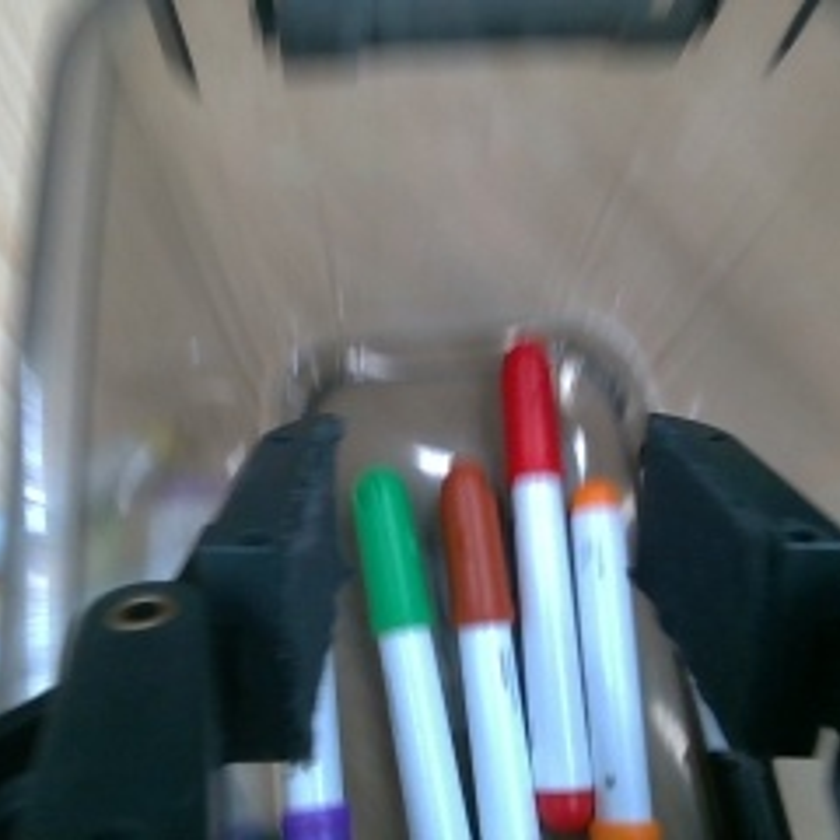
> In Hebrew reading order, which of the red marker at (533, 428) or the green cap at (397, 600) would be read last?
The green cap
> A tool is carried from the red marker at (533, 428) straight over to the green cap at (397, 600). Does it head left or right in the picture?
Left
